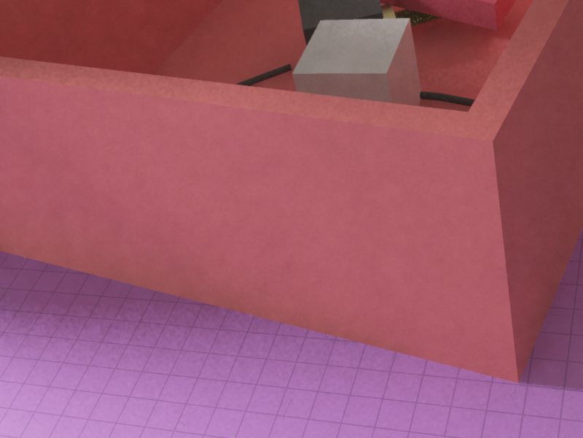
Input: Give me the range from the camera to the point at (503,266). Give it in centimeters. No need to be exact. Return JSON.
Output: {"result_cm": 33}
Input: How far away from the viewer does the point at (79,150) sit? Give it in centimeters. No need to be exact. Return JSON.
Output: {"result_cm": 40}
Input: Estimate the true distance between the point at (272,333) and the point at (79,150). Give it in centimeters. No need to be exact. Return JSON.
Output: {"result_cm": 11}
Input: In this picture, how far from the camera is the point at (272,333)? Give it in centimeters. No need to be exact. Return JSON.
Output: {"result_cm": 42}
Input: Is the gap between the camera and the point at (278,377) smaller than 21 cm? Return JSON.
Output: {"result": false}
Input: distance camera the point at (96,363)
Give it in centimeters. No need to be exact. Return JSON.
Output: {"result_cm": 43}
